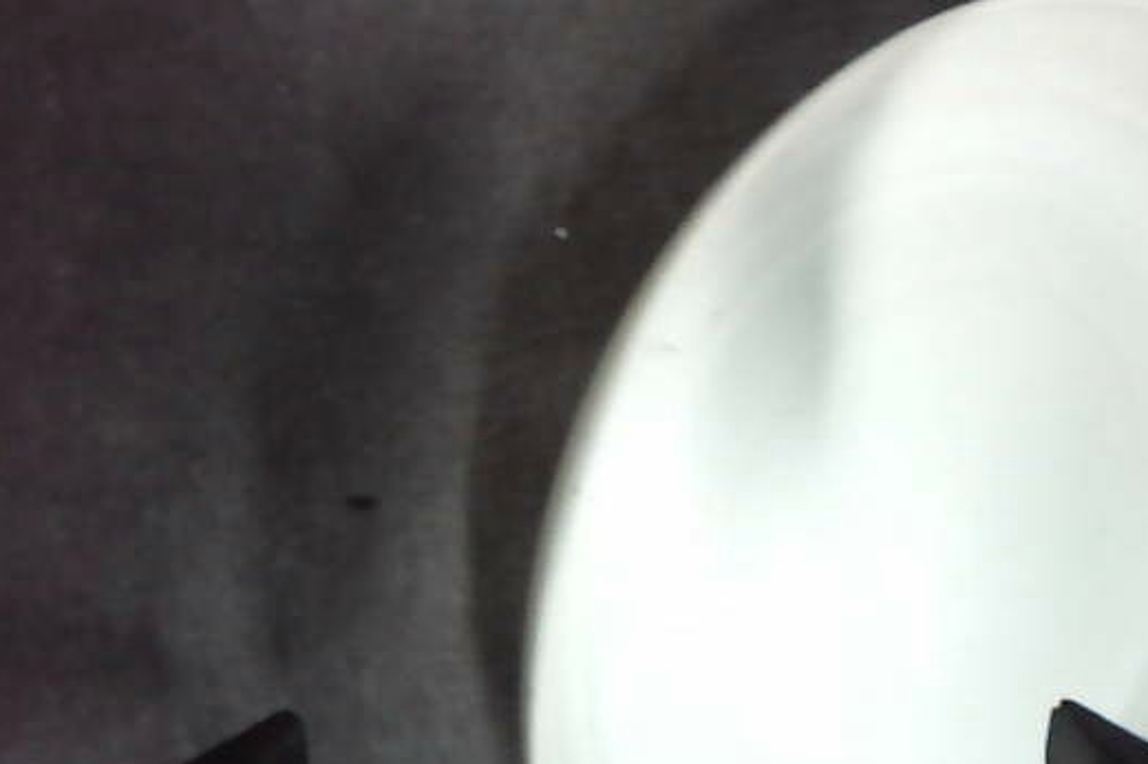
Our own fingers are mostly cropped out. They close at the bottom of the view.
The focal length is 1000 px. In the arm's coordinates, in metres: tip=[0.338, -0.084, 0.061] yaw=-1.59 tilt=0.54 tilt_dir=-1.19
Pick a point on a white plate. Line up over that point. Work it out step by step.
White plate: pixel (976, 427)
Where the gripper would land: (579, 658)
Offset right in the image: about 0.088 m
Offset up in the image: about 0.031 m
Image right, in the arm's axes = (cos(yaw), sin(yaw)) = (cos(-1.59), sin(-1.59)) = (-0.019, -1.000)
Image up, in the arm's axes = (-sin(yaw), cos(yaw)) = (1.000, -0.019)
Move = offset right * image right + offset up * image up = 0.088 * (-0.019, -1.000) + 0.031 * (1.000, -0.019) = (0.029, -0.089) m
Target = tip + move = (0.338, -0.084) + (0.029, -0.089) = (0.367, -0.173) m
Length of the move = sqrt(0.029^2 + (-0.089)^2) = 0.094 m
Lined up before moving (within 0.02 m)? 0.094 >= 0.02, so no
